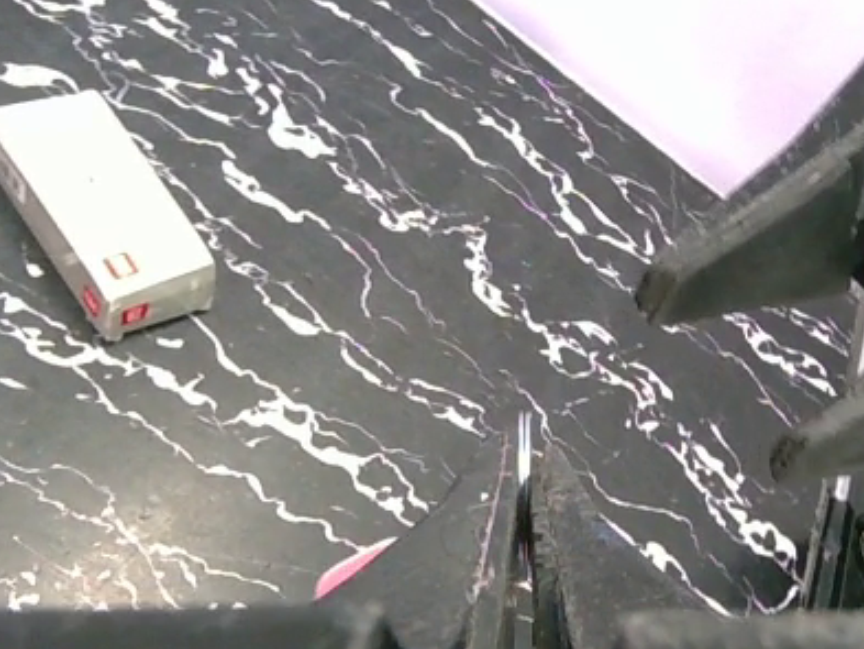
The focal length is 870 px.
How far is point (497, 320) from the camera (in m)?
0.520
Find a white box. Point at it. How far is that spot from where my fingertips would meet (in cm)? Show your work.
Where the fingertips would meet: pixel (523, 458), depth ≈ 14.9 cm
White box: pixel (93, 199), depth ≈ 38.8 cm
Forward = object depth - fingertip depth = 38.8 - 14.9 = 23.9 cm
Right of the fingertips ≈ -19.8 cm
Down from the fingertips ≈ -8.7 cm
Total distance = sqrt(forward^2 + right^2 + down^2) = sqrt(23.9^2 + (-19.8)^2 + (-8.7)^2) = 32.2 cm
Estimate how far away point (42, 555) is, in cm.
33.9
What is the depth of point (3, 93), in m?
0.433
